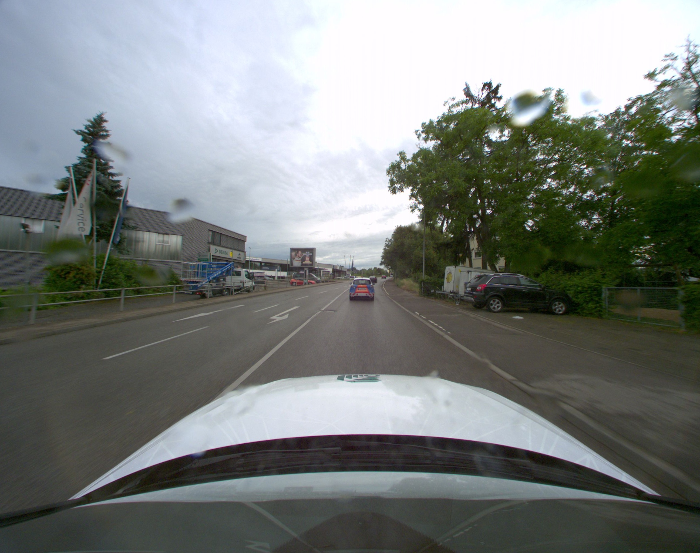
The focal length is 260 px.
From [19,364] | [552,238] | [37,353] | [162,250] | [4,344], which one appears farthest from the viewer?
[162,250]

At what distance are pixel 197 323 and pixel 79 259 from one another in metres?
11.7

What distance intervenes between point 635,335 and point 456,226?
1222 cm

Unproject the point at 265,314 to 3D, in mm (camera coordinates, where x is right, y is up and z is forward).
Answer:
(-3561, -1549, 10413)

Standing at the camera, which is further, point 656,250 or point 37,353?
point 656,250

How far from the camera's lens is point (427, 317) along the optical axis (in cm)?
966

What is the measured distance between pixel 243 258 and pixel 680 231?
35573 millimetres

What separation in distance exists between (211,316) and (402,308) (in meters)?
8.30

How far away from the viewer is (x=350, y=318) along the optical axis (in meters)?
9.54

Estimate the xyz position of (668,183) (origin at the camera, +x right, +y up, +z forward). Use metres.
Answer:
(11.54, 3.32, 9.65)

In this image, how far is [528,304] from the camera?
11.4m

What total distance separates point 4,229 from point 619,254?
3689 centimetres

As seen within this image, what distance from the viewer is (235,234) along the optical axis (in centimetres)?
3159

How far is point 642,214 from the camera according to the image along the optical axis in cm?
1170

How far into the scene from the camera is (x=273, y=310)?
11370 millimetres

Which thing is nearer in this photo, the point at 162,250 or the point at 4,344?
the point at 4,344

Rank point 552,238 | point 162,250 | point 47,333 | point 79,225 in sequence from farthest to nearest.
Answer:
point 162,250 → point 552,238 → point 79,225 → point 47,333

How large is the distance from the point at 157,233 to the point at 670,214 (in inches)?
1290

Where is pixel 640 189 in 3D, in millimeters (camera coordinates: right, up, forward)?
(13482, 3962, 12376)

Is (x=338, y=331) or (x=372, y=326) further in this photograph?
(x=372, y=326)

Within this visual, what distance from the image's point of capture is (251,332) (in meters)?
7.04

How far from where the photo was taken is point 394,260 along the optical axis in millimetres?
44942

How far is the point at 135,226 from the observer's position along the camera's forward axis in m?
19.2
